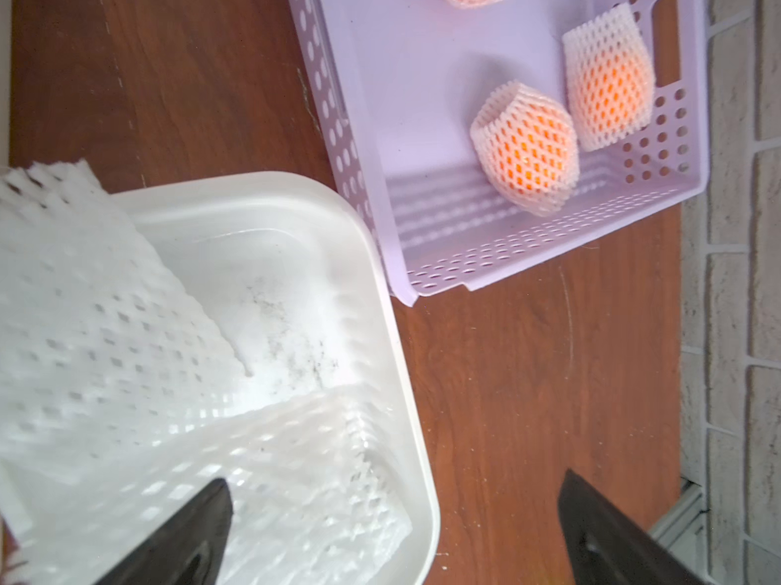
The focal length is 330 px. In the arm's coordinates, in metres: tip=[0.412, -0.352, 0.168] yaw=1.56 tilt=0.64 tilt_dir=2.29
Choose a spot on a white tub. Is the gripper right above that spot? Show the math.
White tub: at (367, 268)
Where the gripper would land: (293, 366)
Offset right in the image ≈ 0.028 m
Offset up in the image ≈ 0.059 m
Image right, in the arm's axes = (cos(yaw), sin(yaw)) = (cos(1.56), sin(1.56)) = (0.011, 1.000)
Image up, in the arm's axes = (-sin(yaw), cos(yaw)) = (-1.000, 0.011)
Move = offset right × image right + offset up × image up = 0.028 × (0.011, 1.000) + 0.059 × (-1.000, 0.011) = (-0.059, 0.029) m
New position = tip + move = (0.412, -0.352) + (-0.059, 0.029) = (0.353, -0.323) m
Length of the move = √((-0.059)² + 0.029²) = 0.066 m
Lined up (within 0.02 m)? 0.066 ≥ 0.02, so no
